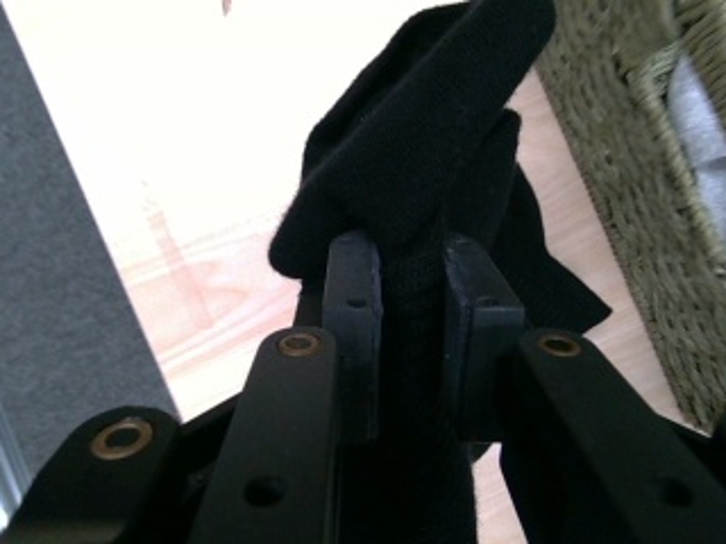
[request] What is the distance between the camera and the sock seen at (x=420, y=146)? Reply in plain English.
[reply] 9.1 centimeters from the camera.
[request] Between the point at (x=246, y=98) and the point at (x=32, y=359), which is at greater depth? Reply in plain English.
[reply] the point at (x=32, y=359)
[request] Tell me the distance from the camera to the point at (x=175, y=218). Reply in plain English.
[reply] About 26.5 centimeters.
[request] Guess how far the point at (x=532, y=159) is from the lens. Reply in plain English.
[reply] 25.5 centimeters from the camera.
